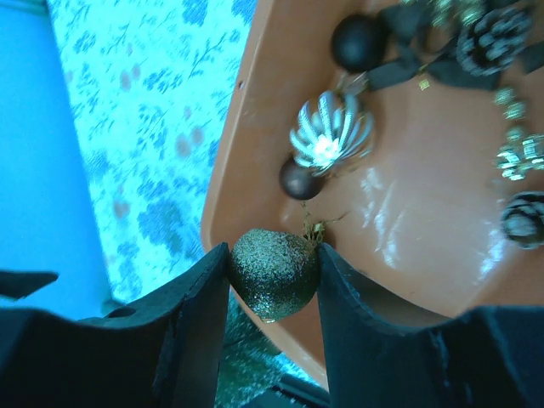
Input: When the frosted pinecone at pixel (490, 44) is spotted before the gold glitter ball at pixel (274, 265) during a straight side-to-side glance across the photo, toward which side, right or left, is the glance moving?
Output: left
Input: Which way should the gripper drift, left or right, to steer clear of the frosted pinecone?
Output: left
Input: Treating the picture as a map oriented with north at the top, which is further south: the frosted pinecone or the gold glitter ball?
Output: the gold glitter ball
